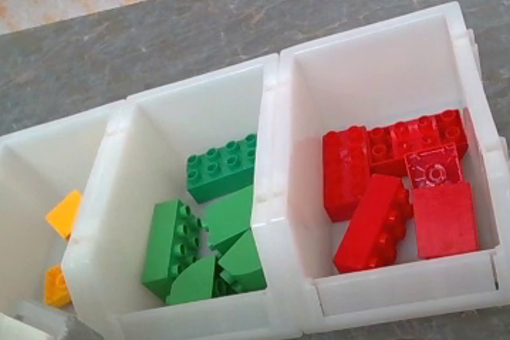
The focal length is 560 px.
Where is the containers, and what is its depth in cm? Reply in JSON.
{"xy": [408, 286], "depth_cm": 28.0}
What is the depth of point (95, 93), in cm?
58.3
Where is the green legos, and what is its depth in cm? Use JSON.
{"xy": [229, 214], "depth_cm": 35.8}
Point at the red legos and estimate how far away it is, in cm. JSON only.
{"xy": [401, 194], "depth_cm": 32.7}
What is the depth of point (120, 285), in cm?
33.4
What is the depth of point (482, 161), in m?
0.271
